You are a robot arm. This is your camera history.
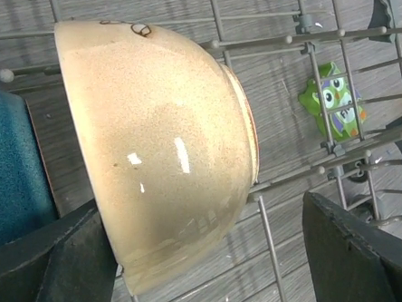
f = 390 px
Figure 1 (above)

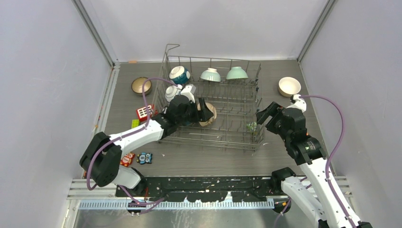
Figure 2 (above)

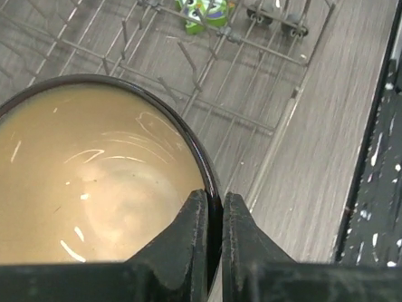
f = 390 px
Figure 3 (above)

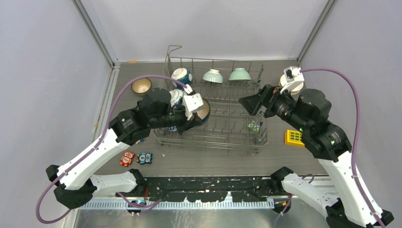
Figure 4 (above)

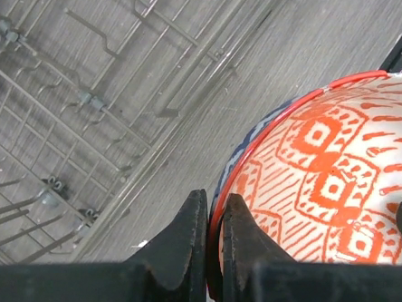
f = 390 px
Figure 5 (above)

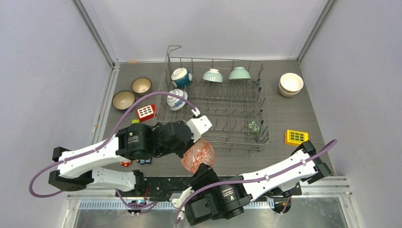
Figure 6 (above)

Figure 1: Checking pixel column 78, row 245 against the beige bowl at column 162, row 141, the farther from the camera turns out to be the beige bowl at column 162, row 141.
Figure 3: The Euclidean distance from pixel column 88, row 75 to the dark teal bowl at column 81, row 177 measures 5.9 centimetres.
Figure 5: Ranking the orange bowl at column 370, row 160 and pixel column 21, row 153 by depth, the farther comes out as pixel column 21, row 153.
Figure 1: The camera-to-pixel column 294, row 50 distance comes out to 36.1 centimetres.
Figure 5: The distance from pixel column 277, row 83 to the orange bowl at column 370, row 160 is 23.9 centimetres.
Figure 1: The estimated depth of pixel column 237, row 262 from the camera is 31.5 centimetres.
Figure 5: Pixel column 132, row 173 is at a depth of 41.4 centimetres.
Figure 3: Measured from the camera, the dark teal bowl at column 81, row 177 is 20.0 centimetres away.
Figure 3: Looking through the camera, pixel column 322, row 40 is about 49.2 centimetres away.
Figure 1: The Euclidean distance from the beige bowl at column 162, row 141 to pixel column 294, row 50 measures 27.6 centimetres.
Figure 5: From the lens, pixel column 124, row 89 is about 43.0 centimetres away.
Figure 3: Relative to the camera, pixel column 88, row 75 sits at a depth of 16.5 centimetres.
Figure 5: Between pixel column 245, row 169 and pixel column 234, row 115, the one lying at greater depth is pixel column 234, row 115.
